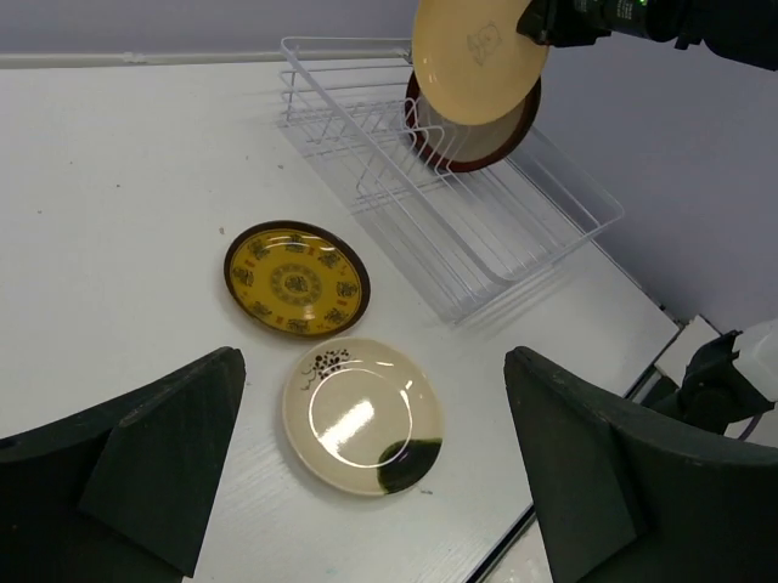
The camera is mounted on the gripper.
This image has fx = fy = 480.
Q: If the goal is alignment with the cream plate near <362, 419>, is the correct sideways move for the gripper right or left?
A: left
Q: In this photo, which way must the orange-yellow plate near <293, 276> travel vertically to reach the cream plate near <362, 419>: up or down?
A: down
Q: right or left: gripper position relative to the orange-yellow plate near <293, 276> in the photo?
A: right
